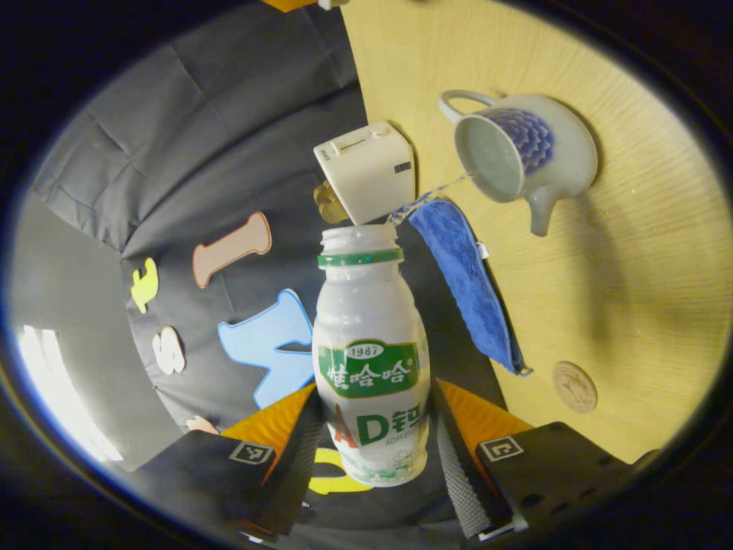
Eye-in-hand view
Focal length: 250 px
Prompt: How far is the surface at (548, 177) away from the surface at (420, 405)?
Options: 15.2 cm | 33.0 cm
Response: 15.2 cm

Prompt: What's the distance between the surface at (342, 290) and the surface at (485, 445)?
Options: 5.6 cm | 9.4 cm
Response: 9.4 cm

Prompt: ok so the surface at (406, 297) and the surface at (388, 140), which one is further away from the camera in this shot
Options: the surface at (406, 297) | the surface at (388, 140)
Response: the surface at (388, 140)

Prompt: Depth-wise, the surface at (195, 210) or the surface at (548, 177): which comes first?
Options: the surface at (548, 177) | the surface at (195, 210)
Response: the surface at (548, 177)

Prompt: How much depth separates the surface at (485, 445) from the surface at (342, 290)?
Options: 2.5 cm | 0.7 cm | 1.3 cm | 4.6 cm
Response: 4.6 cm

